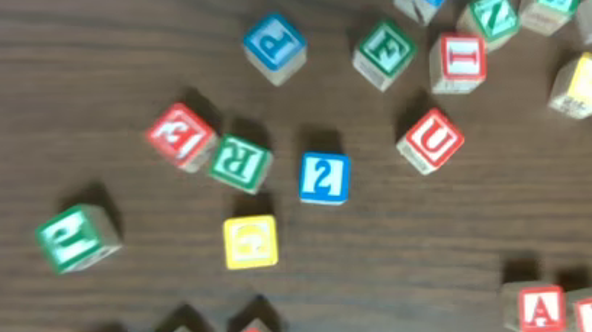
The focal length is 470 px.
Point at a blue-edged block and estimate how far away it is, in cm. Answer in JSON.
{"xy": [325, 167], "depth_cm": 29.8}
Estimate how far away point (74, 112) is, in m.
0.31
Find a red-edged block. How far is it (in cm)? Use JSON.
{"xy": [180, 135], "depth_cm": 28.8}
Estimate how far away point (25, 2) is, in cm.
31.2
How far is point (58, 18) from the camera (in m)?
0.31
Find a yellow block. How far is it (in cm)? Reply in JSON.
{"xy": [251, 251], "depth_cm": 28.8}
